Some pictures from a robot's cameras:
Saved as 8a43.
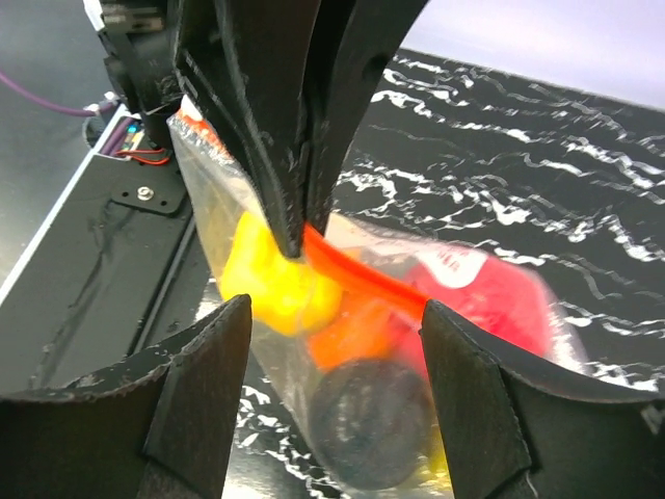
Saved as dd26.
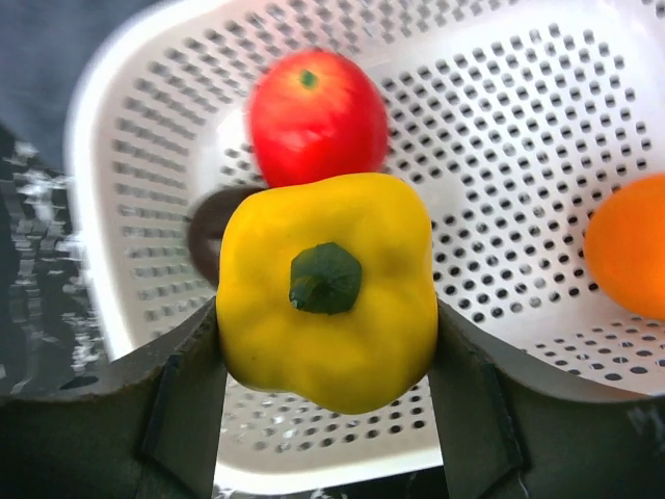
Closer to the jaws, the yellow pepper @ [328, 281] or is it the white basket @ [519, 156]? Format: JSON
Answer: {"estimate": "yellow pepper"}
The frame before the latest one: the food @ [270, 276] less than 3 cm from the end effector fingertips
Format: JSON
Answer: {"estimate": false}
